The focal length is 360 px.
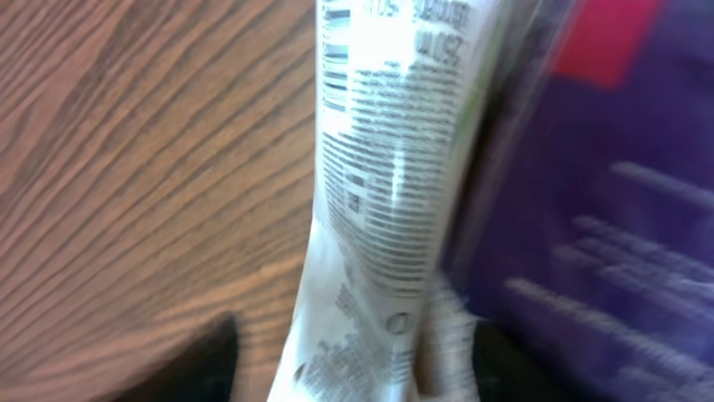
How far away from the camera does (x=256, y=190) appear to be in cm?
15.4

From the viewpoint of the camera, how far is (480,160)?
12.2 cm

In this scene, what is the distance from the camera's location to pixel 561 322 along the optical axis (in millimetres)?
130

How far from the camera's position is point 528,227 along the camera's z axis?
124 millimetres

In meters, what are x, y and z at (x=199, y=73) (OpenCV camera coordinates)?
(-0.062, -0.051, 0.145)

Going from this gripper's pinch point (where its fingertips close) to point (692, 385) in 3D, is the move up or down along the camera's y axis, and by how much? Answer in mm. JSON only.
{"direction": "down", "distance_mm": 31}

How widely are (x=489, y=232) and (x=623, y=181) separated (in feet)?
0.142

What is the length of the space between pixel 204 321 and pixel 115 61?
12.7cm

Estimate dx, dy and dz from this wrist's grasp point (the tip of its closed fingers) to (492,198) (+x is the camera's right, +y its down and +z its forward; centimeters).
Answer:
(4.8, -3.5, 3.0)

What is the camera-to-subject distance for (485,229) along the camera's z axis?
0.128m

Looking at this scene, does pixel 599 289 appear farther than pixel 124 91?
No

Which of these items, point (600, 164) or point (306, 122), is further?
point (306, 122)

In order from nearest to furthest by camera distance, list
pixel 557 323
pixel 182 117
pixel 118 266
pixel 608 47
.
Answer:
1. pixel 608 47
2. pixel 557 323
3. pixel 182 117
4. pixel 118 266

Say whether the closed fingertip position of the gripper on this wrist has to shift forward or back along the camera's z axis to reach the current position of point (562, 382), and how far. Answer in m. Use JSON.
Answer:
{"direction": "back", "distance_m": 0.035}

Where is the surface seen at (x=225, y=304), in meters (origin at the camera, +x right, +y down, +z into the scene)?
(-0.062, 0.051, 0.176)

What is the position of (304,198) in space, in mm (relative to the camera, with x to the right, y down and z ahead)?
(-20, 0, 149)

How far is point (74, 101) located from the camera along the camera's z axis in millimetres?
166

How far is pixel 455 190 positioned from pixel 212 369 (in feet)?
0.297

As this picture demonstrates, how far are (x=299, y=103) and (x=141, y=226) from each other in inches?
4.11

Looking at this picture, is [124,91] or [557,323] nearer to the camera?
[557,323]

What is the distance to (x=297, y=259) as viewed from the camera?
0.517ft

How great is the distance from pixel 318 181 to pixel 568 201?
89 millimetres

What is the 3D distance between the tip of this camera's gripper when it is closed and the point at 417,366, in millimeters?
78

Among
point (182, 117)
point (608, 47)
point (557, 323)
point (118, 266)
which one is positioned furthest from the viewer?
point (118, 266)

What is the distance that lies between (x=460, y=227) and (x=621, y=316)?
64mm

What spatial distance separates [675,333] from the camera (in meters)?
0.122

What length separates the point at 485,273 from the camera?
13.3 cm
